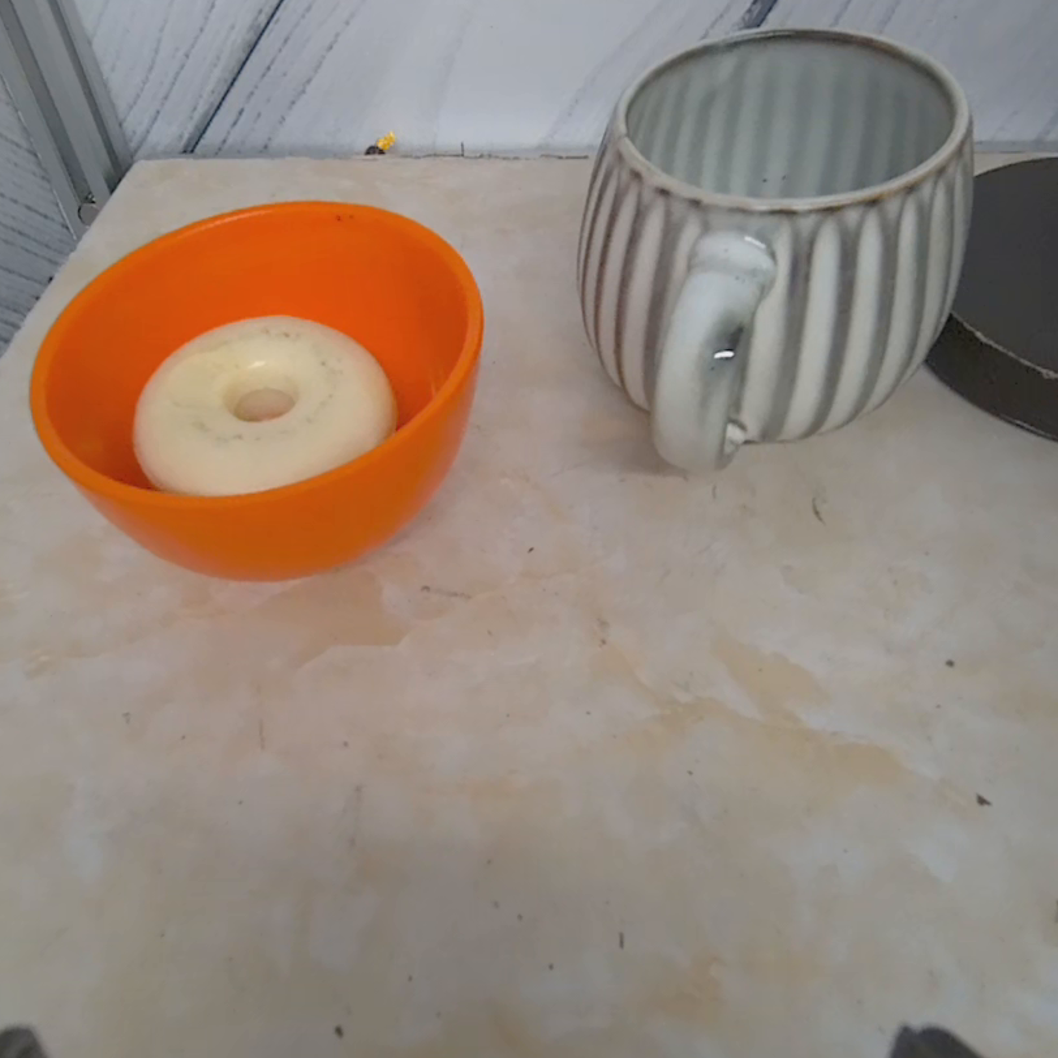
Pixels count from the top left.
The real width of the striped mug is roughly 9.1cm.
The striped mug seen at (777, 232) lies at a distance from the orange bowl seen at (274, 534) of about 12.8cm.
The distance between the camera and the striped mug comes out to 19.2cm.
